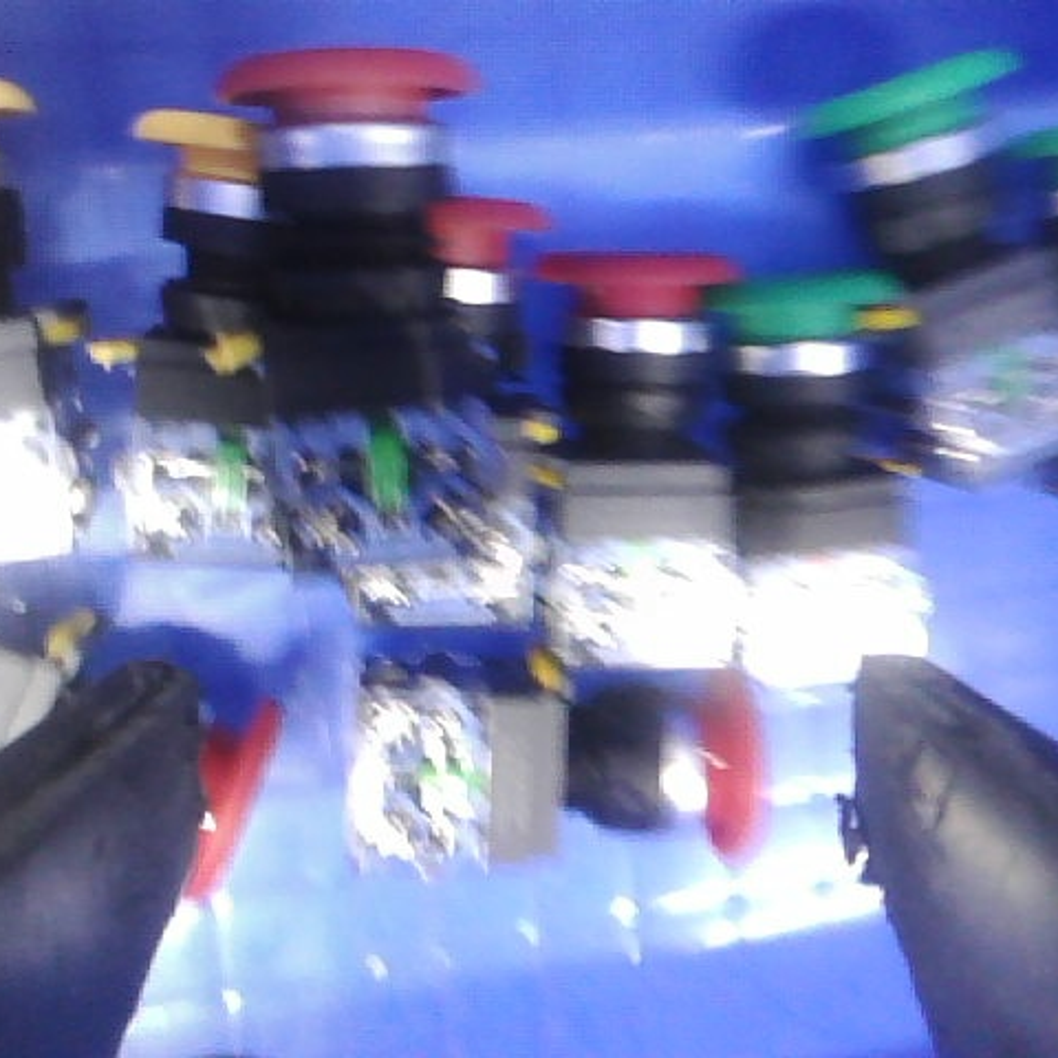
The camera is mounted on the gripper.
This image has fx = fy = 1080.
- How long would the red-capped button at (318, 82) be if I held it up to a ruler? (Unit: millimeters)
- roughly 37 mm
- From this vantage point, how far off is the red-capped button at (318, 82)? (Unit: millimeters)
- roughly 153 mm
